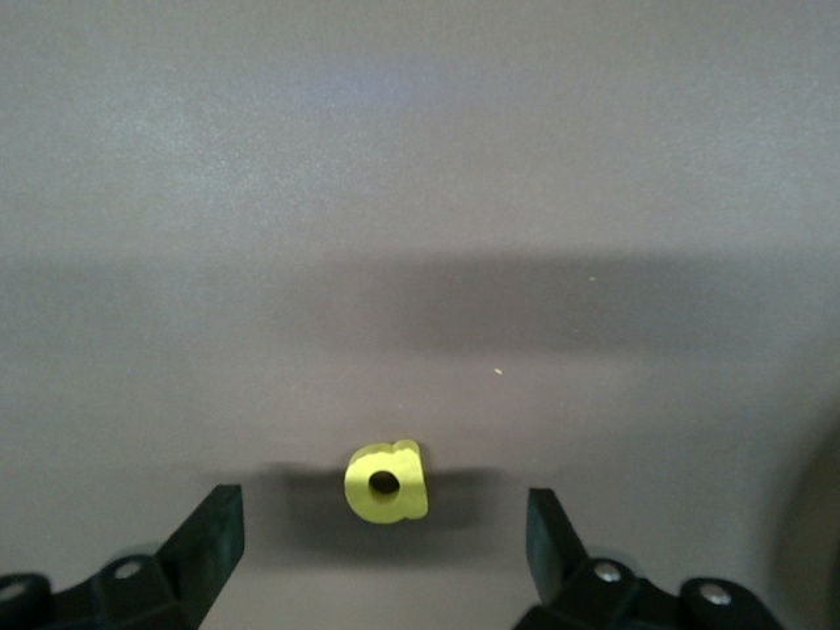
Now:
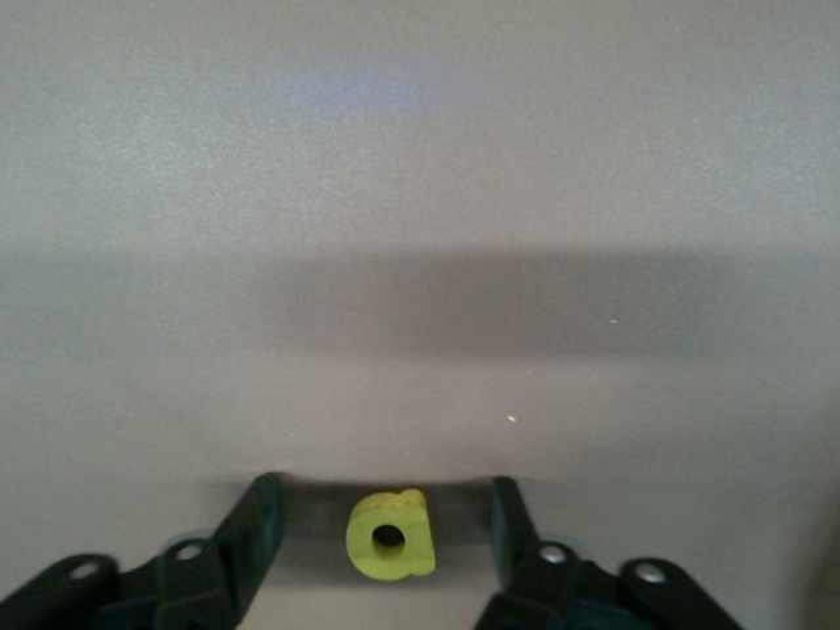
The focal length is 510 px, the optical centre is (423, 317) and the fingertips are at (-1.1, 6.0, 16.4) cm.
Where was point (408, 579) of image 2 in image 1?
[404, 523]
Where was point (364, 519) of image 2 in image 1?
[361, 464]
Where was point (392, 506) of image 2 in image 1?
[387, 453]
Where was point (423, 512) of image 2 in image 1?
[416, 458]
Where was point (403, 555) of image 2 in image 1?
[398, 500]
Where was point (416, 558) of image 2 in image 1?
[410, 502]
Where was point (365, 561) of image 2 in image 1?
[362, 505]
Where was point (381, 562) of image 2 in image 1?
[377, 506]
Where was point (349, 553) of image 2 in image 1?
[347, 497]
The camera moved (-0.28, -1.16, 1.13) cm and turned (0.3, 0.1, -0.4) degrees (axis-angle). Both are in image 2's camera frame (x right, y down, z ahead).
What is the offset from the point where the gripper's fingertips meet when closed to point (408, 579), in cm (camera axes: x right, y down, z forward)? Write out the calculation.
Match in image 1: (404, 523)
Lens distortion: small
Without the rotation = (404, 523) rotated by (-0.3, -0.1, 0.4) degrees = (402, 526)
Disparity in y = 526 - 579 = -53 px
Pixels from centre = 526 - 317 = 209 px
Depth = (focal length * move down - pixels from centre * move ahead) / disparity = (510 * (-1.16) - 209 * 1.13) / (-53) = (-591.6 - 236.17) / (-53) = -827.77 / (-53) = 15.6 cm
Right of the camera = (x - centre x) * depth / focal length = (408 - 423) * 15.6 / 510 = -0.5 cm
Down from the camera = (y - centre y) * depth / focal length = (579 - 317) * 15.6 / 510 = 8.0 cm
From the fingertips = (right, down, depth) - fingertips = (-0.5, 8.0, 15.6) - (-1.1, 6.0, 16.4) = (0.6, 2.0, -0.8) cm
Between the fingers? no
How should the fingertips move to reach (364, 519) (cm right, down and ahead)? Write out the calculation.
Match in image 1: (361, 464)
Lens distortion: small
Without the rotation = (361, 464) rotated by (-0.3, -0.1, 0.4) degrees = (359, 466)
Disparity in y = 466 - 519 = -53 px
Pixels from centre = 466 - 317 = 149 px
Depth = (focal length * move down - pixels from centre * move ahead) / disparity = (510 * (-1.16) - 149 * 1.13) / (-53) = (-591.6 - 168.37) / (-53) = -759.97 / (-53) = 14.3 cm
Right of the camera = (x - centre x) * depth / focal length = (364 - 423) * 14.3 / 510 = -1.7 cm
Down from the camera = (y - centre y) * depth / focal length = (519 - 317) * 14.3 / 510 = 5.7 cm
From the fingertips = (right, down, depth) - fingertips = (-1.7, 5.7, 14.3) - (-1.1, 6.0, 16.4) = (-0.6, -0.3, -2.1) cm
Between the fingers? yes
